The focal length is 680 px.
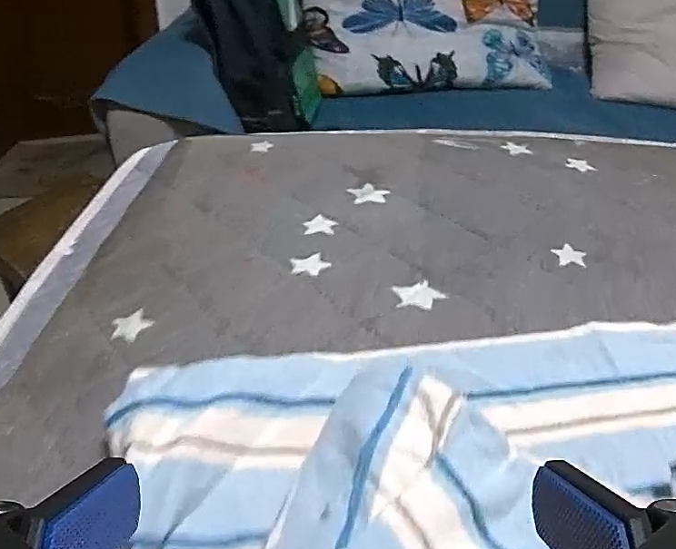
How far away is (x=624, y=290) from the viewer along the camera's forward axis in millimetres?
368

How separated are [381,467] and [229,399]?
8.3 cm

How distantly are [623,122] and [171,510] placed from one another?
1.475 metres

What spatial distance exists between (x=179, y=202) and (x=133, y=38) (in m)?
2.008

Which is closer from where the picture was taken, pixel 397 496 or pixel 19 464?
pixel 397 496

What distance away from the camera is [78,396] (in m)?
0.323

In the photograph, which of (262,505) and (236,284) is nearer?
(262,505)

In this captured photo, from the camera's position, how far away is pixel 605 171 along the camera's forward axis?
0.497m

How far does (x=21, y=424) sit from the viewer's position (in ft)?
1.004

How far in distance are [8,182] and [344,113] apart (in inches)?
53.85

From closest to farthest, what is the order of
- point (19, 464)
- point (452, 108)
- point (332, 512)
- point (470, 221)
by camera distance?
point (332, 512)
point (19, 464)
point (470, 221)
point (452, 108)

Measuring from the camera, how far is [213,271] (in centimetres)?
41.0

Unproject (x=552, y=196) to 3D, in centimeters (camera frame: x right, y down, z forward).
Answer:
(15.2, -5.6, 46.4)

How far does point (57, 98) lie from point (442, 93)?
157.0 centimetres

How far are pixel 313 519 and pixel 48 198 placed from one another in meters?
1.083

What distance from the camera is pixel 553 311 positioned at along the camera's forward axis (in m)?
0.358

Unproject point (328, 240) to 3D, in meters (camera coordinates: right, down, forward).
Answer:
(-0.006, -0.021, 0.429)

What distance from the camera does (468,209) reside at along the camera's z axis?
1.492ft

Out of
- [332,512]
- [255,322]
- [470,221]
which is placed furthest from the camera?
[470,221]

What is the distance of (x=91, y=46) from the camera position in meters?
2.276

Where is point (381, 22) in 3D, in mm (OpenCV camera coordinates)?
(105, -619, 1586)

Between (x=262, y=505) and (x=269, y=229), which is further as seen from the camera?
(x=269, y=229)

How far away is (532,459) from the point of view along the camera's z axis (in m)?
0.265
